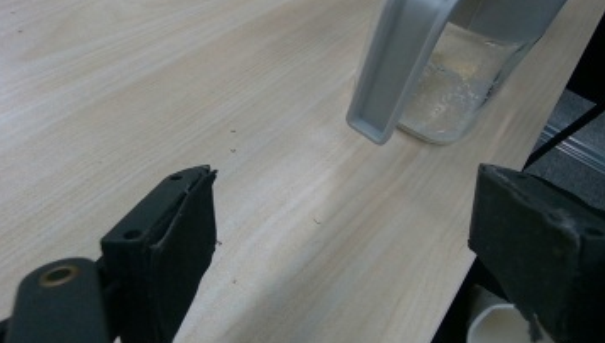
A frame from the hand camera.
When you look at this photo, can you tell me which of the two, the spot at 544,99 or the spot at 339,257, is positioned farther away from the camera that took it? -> the spot at 544,99
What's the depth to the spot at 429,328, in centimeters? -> approx. 14.5 cm
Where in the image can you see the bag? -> I can't tell, because I don't see any bag.
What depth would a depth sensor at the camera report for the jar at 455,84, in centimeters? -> approx. 17.0 cm
